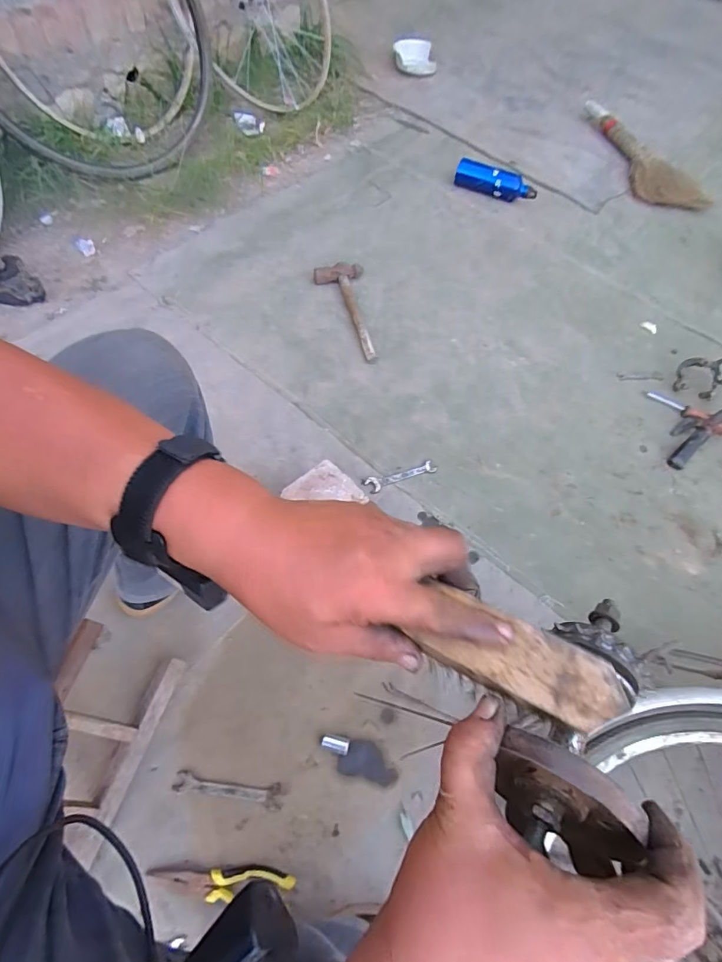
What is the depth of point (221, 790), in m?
0.662
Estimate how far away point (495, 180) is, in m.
1.322
